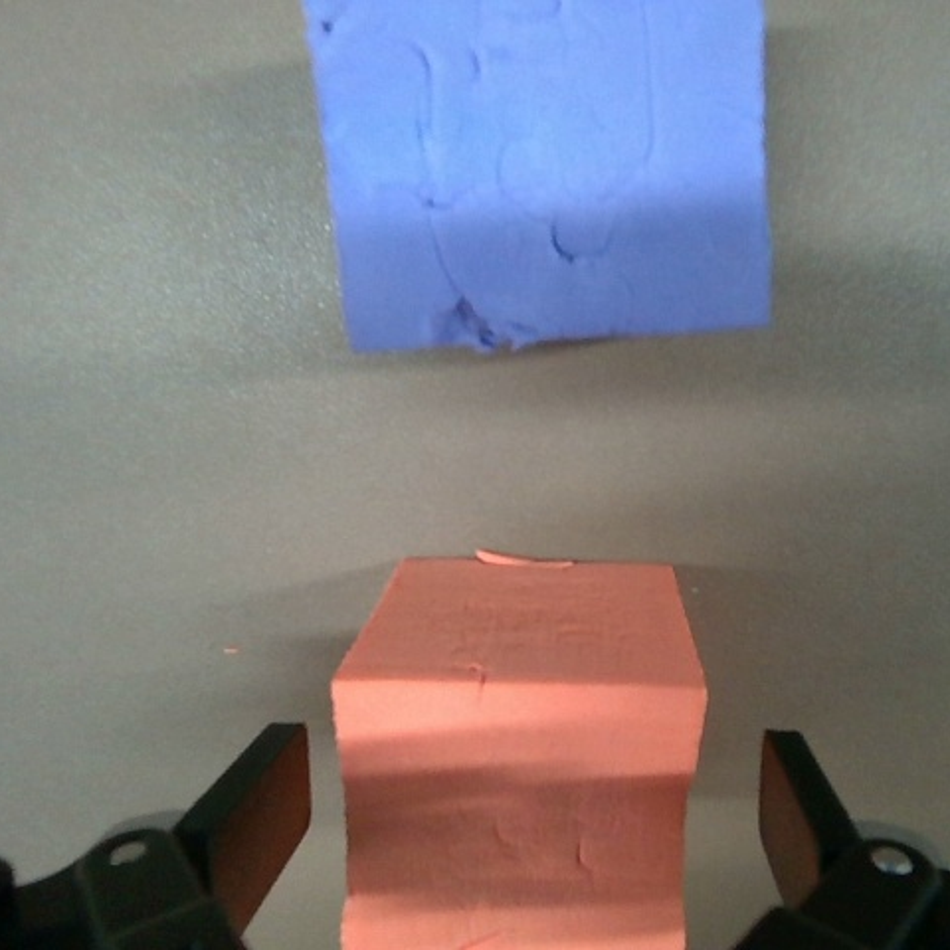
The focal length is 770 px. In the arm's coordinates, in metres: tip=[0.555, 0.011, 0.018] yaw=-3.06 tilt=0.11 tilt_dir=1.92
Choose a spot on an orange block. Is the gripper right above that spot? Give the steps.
Orange block: at (519, 753)
Going straight down, the gripper lands at: (536, 773)
Gap right in the picture ≈ 0.000 m
Gap up in the picture ≈ 0.026 m
Picture right, in the arm's axes = (cos(yaw), sin(yaw)) = (cos(-3.06), sin(-3.06)) = (-0.997, -0.082)
Picture up, in the arm's axes = (-sin(yaw), cos(yaw)) = (0.082, -0.997)
Move = gap right × picture right + gap up × picture up = 0.000 × (-0.997, -0.082) + 0.026 × (0.082, -0.997) = (0.002, -0.026) m
Goal = tip + move = (0.555, 0.011) + (0.002, -0.026) = (0.557, -0.015) m
Distance to move = √(0.002² + (-0.026)²) = 0.026 m
Lined up (within 0.02 m)? 0.026 ≥ 0.02, so no
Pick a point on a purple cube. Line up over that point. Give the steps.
Purple cube: at (539, 169)
Going straight down, the gripper lands at: (536, 773)
Gap right in the picture ≈ 0.006 m
Gap up in the picture ≈ 0.114 m
Picture right, in the arm's axes = (cos(yaw), sin(yaw)) = (cos(-3.06), sin(-3.06)) = (-0.997, -0.082)
Picture up, in the arm's axes = (-sin(yaw), cos(yaw)) = (0.082, -0.997)
Move = gap right × picture right + gap up × picture up = 0.006 × (-0.997, -0.082) + 0.114 × (0.082, -0.997) = (0.003, -0.114) m
Goal = tip + move = (0.555, 0.011) + (0.003, -0.114) = (0.558, -0.103) m
Distance to move = √(0.003² + (-0.114)²) = 0.114 m
Lined up before moving (within 0.02 m)? 0.114 ≥ 0.02, so no
